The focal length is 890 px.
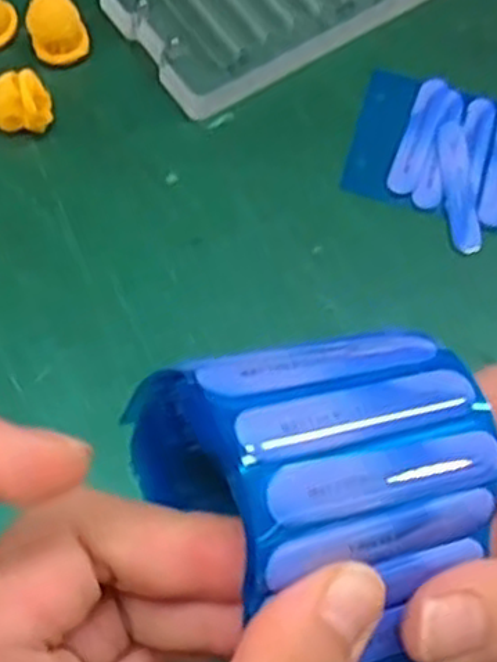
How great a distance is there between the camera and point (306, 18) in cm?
34.6

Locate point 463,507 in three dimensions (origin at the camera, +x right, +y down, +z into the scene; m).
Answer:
(0.040, 0.033, 0.169)

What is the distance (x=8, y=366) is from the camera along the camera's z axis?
11.14 inches

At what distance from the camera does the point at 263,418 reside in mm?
152

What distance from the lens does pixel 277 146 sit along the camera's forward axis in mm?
336

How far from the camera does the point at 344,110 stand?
0.344 meters

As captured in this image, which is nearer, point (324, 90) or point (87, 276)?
point (87, 276)

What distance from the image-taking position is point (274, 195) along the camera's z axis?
12.77 inches

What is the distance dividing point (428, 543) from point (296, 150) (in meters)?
0.198

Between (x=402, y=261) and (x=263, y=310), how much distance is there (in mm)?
52

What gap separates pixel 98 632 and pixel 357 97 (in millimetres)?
242

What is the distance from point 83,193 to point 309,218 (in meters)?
0.078

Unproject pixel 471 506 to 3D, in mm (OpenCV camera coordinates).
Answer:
(42, 33, 169)

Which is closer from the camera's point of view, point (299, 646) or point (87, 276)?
point (299, 646)

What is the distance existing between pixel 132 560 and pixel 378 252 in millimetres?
189

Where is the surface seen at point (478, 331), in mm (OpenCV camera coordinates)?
(76, 1, 309)

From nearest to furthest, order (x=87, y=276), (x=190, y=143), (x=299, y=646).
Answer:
(x=299, y=646), (x=87, y=276), (x=190, y=143)

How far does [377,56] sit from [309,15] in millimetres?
30

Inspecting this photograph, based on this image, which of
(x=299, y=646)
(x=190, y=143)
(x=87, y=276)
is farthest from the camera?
(x=190, y=143)

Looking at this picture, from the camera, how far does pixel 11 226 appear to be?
305 millimetres

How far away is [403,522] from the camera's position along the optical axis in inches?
6.35

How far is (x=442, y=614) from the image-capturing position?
0.160 m
